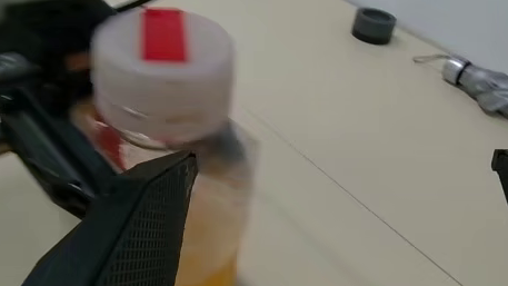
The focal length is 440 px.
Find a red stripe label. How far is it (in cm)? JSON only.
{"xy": [166, 45], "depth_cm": 12.3}
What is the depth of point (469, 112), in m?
0.56
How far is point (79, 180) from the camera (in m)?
0.13
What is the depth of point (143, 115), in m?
0.12
